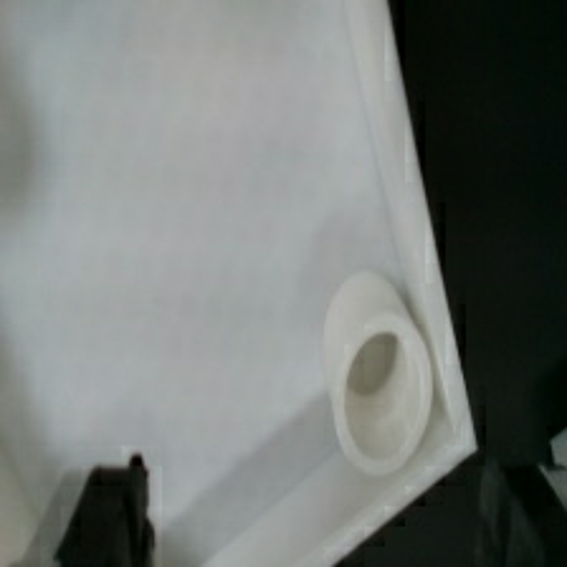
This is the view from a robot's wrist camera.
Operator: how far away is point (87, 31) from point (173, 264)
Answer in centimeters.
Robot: It's about 5.0cm.
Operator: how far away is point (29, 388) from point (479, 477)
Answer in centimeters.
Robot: It's about 18.4cm.
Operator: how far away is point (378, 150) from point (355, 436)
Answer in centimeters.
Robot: It's about 5.7cm.
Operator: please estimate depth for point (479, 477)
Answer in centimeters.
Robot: I'd say 17.6cm.
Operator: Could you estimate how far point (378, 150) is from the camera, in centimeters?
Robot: Its depth is about 14.1cm.
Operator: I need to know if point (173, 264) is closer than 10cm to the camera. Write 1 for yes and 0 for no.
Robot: 0
